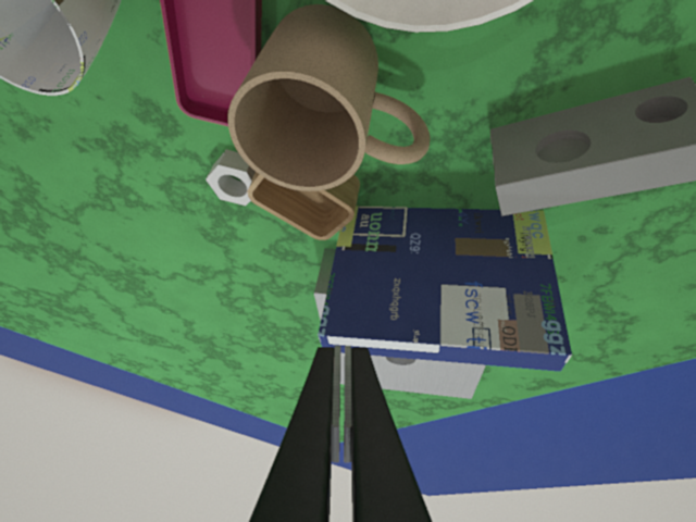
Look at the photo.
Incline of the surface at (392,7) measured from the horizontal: 57°
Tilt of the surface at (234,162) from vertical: 1°
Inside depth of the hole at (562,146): 7 millimetres
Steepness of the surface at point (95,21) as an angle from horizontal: 80°
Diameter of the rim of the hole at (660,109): 25 millimetres
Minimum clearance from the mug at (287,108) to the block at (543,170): 47 millimetres
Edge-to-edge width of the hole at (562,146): 30 millimetres
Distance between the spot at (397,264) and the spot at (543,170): 123 millimetres
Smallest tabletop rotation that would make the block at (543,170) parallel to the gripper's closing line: 25°
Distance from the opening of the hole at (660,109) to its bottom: 15 millimetres
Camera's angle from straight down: 52°
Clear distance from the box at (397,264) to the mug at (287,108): 90 millimetres
